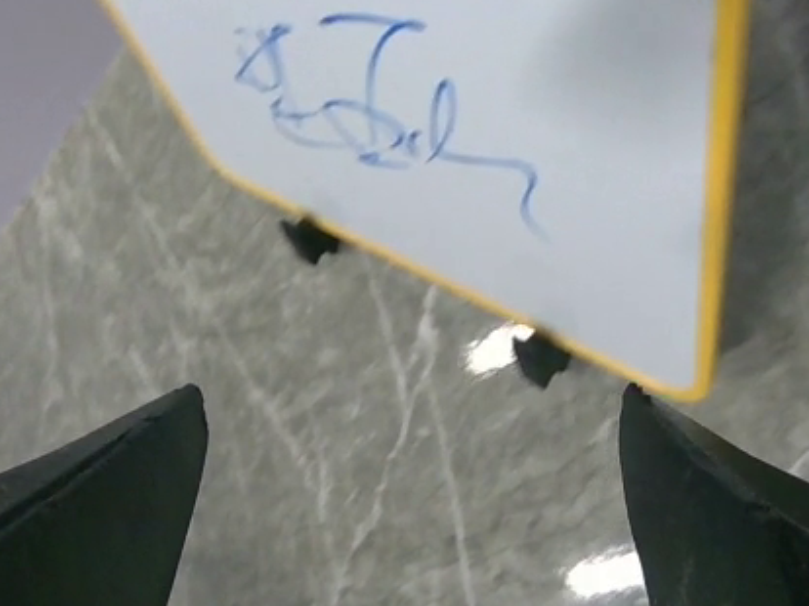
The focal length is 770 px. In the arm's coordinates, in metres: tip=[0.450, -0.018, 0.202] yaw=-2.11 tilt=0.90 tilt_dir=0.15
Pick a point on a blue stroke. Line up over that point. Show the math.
Blue stroke: at (356, 126)
Going straight down, the gripper lands at: (671, 303)
Offset right in the picture ≈ -0.117 m
Offset up in the picture ≈ 0.056 m
Picture right, in the arm's axes = (cos(yaw), sin(yaw)) = (cos(-2.11), sin(-2.11)) = (-0.513, -0.858)
Picture up, in the arm's axes = (-sin(yaw), cos(yaw)) = (0.858, -0.513)
Move = offset right × picture right + offset up × picture up = -0.117 × (-0.513, -0.858) + 0.056 × (0.858, -0.513) = (0.108, 0.072) m
New position = tip + move = (0.450, -0.018) + (0.108, 0.072) = (0.558, 0.054) m
Length of the move = √(0.108² + 0.072²) = 0.130 m
Already lined up (within 0.02 m)? 0.130 ≥ 0.02, so no
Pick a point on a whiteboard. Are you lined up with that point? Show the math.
Whiteboard: at (466, 57)
Going straight down, the gripper lands at: (671, 303)
Offset right in the picture ≈ -0.043 m
Offset up in the picture ≈ 0.073 m
Picture right, in the arm's axes = (cos(yaw), sin(yaw)) = (cos(-2.11), sin(-2.11)) = (-0.513, -0.858)
Picture up, in the arm's axes = (-sin(yaw), cos(yaw)) = (0.858, -0.513)
Move = offset right × picture right + offset up × picture up = -0.043 × (-0.513, -0.858) + 0.073 × (0.858, -0.513) = (0.085, -0.001) m
New position = tip + move = (0.450, -0.018) + (0.085, -0.001) = (0.535, -0.019) m
Length of the move = √(0.085² + (-0.001)²) = 0.085 m
Lined up (within 0.02 m)? 0.085 ≥ 0.02, so no
